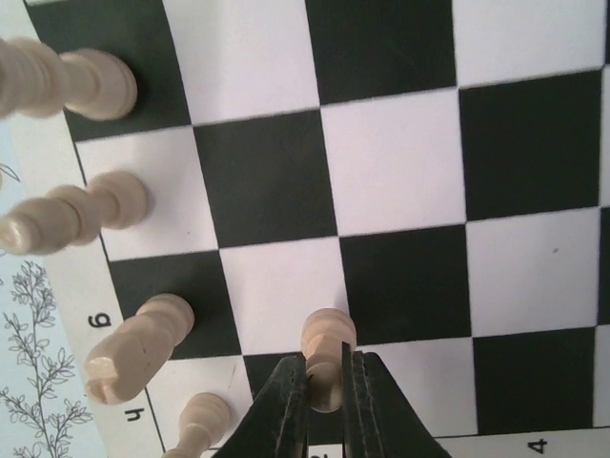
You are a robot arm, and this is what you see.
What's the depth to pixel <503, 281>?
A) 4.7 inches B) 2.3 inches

A)

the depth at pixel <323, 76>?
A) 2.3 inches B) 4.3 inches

B)

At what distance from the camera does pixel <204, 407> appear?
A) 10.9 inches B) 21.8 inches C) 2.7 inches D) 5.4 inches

D)

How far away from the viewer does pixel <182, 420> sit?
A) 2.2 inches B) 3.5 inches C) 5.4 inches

C)

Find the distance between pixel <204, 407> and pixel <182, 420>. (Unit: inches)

0.3 inches

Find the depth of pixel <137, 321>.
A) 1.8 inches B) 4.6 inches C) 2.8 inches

B)

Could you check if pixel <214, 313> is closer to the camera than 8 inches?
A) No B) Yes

B)

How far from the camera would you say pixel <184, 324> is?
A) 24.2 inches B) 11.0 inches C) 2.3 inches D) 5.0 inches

D)

